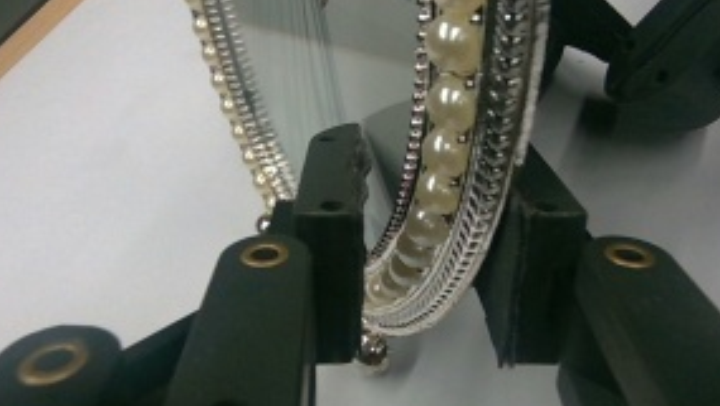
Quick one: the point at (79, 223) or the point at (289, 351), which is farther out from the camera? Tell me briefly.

The point at (79, 223) lies farther out.

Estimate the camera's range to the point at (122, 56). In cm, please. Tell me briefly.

The camera is 29.5 centimeters from the point at (122, 56).

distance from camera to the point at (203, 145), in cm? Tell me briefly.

22.7 centimeters, roughly.

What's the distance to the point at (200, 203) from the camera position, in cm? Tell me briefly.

Maybe 20.6 centimeters.

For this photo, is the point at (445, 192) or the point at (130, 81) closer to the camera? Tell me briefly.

It's the point at (445, 192).

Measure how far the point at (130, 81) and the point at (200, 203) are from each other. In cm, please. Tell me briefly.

Looks like 10.9 centimeters.

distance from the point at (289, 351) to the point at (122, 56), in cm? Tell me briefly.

Best guess: 28.0 centimeters.

